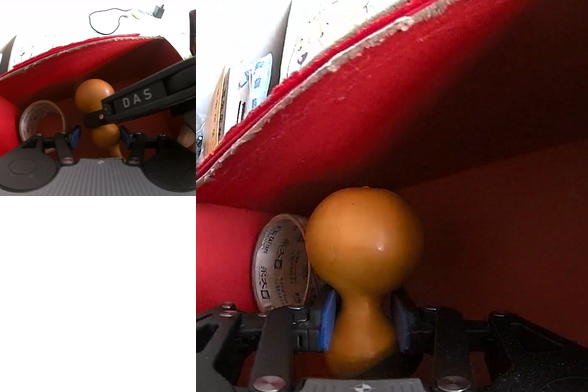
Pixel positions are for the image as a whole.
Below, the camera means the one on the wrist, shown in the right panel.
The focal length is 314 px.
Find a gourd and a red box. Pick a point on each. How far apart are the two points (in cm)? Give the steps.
Gourd: pixel (363, 246), depth: about 11.2 cm
Red box: pixel (510, 120), depth: about 12.2 cm
Difference across the image: about 8.3 cm
Depth difference = 12.2 - 11.2 = 1.0 cm
Total distance = sqrt(difference across the image^2 + depth difference^2) = sqrt(8.3^2 + 1.0^2) = 8.4 cm
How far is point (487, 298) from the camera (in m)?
0.167
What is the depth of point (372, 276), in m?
0.112
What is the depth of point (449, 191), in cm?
19.4
